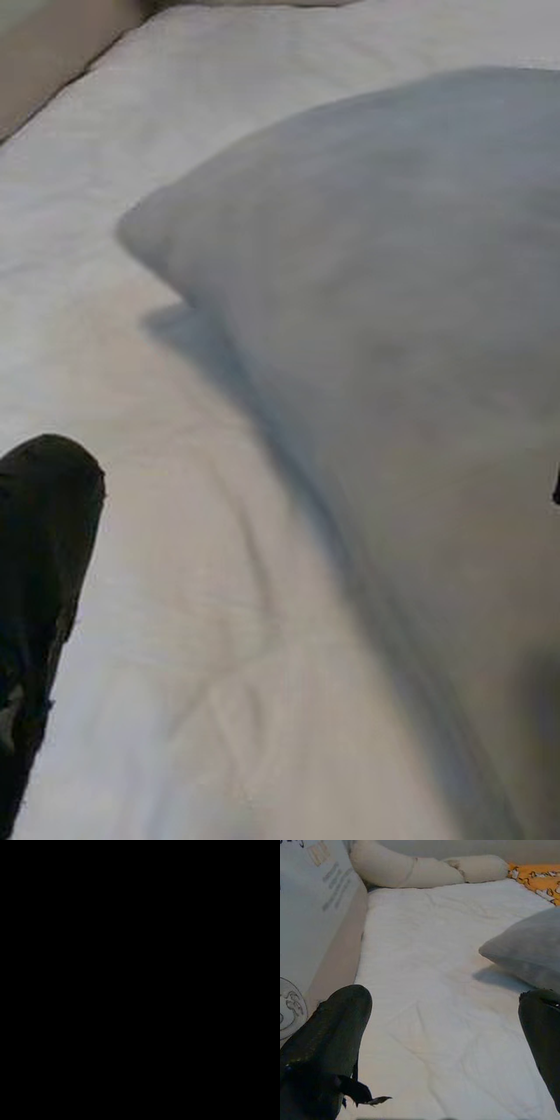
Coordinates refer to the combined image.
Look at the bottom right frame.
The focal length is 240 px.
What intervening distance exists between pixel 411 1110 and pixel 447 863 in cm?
101.4

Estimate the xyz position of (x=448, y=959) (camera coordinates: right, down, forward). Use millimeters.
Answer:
(65, -45, 531)

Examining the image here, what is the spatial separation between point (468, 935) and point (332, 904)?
13.25 inches

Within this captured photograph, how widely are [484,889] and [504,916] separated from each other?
258 millimetres

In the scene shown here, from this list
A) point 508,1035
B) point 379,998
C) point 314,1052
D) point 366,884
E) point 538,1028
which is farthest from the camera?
point 366,884

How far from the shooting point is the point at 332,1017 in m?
0.073

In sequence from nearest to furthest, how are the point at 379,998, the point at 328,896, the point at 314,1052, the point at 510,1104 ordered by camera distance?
the point at 314,1052, the point at 510,1104, the point at 379,998, the point at 328,896

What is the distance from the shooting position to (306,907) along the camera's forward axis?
1.333 ft

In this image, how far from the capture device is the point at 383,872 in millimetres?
924

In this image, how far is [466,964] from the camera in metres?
0.512

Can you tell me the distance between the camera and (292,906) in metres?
0.366

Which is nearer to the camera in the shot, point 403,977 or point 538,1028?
point 538,1028

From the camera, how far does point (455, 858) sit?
1.049 meters

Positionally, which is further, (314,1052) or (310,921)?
(310,921)

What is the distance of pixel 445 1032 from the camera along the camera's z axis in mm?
357

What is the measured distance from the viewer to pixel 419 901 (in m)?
0.846

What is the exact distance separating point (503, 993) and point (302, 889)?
39.4 cm

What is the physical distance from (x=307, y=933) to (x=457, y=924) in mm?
424

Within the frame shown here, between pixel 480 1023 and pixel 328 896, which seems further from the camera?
pixel 328 896

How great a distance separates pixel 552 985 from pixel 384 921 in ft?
1.616

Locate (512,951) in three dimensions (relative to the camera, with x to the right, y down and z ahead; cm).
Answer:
(15.7, -4.7, 40.1)

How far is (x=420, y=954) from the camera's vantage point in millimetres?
550

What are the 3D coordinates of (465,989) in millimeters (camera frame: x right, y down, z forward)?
(84, 19, 441)
